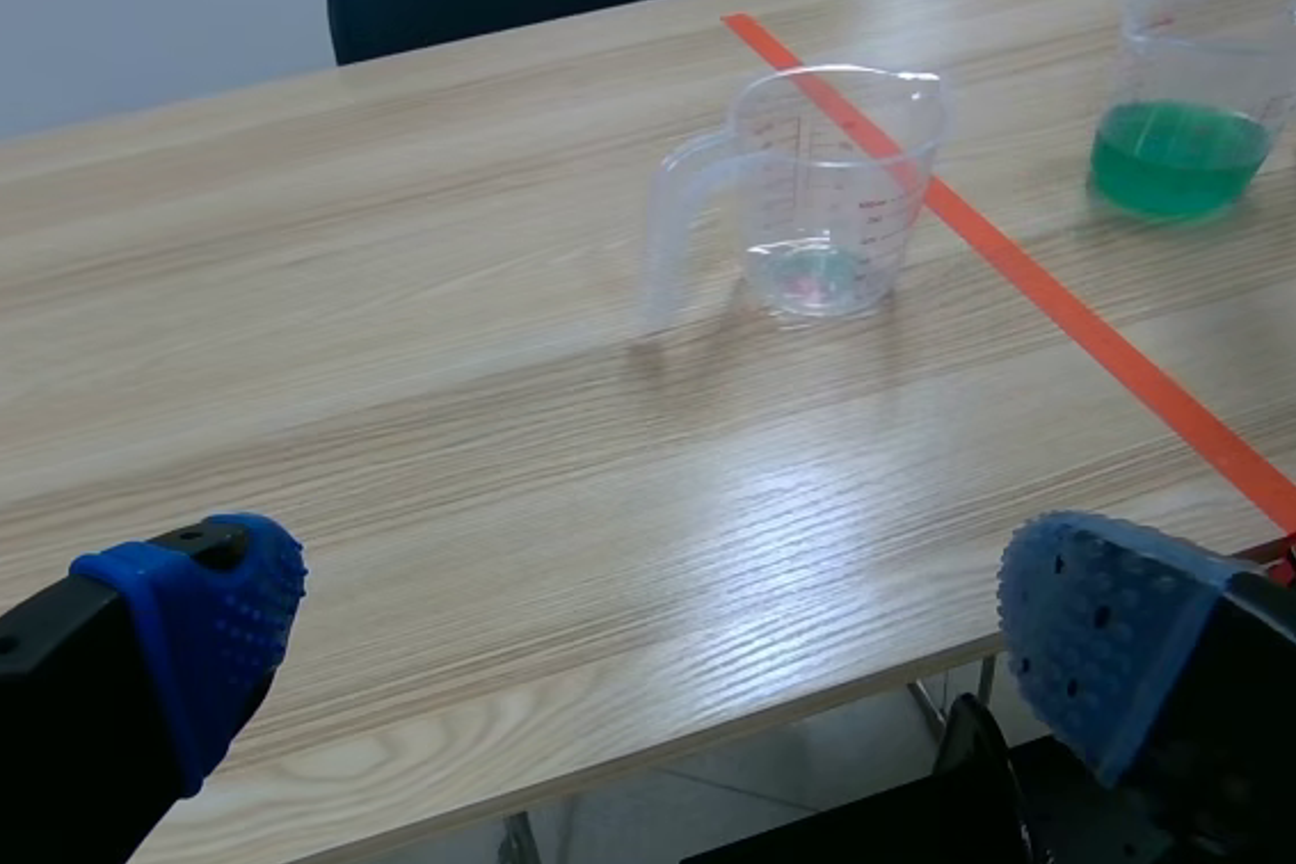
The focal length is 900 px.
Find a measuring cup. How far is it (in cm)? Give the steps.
Location: (830, 204)
Endpoints: (783, 71), (804, 315)
Size in the image = √((804 - 783)² + (315 - 71)²) = 245 px
Real size ≈ 11.1 cm
Depth = focal length · real size / size in the image = 900 · 11.1 / 245 = 40.8 cm
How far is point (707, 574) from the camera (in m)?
0.333
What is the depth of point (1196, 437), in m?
0.356
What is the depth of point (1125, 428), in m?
0.363
